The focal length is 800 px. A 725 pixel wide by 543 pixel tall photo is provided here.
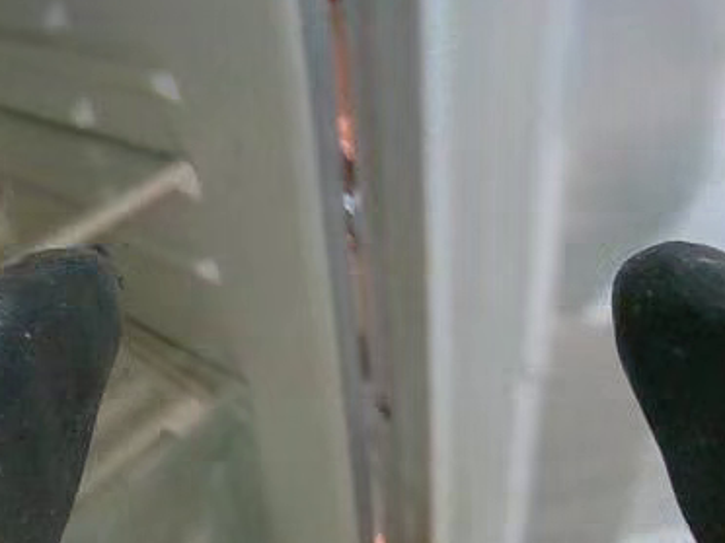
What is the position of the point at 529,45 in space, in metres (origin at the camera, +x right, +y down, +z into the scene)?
(0.059, -0.081, 0.284)

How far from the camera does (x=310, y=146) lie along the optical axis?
39.9cm

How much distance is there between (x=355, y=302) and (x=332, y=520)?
9.15 inches

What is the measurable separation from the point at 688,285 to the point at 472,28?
239 millimetres

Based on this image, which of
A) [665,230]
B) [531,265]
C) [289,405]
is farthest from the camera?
[289,405]

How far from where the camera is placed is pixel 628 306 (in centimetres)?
10.1

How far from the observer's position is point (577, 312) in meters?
0.386

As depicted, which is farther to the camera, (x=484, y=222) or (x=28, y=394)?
(x=484, y=222)

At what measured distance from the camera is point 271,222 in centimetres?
45.0

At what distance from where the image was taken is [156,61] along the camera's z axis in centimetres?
43.0

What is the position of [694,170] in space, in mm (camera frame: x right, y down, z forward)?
(166, -51, 406)

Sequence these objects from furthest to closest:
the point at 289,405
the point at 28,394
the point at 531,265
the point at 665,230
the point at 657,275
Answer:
1. the point at 289,405
2. the point at 665,230
3. the point at 531,265
4. the point at 657,275
5. the point at 28,394

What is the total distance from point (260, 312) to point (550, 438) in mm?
190

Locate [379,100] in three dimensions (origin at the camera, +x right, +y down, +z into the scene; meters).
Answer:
(0.007, -0.082, 0.377)

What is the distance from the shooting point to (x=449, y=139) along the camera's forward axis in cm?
35.6

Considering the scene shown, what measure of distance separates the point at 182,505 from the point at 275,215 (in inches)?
9.38

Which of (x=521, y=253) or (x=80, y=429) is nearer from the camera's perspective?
(x=80, y=429)

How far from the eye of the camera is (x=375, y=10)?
1.143 ft

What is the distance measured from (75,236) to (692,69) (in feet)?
1.040

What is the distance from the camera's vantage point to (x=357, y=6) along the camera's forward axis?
34.8 centimetres

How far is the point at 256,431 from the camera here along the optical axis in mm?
589

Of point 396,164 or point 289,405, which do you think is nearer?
point 396,164
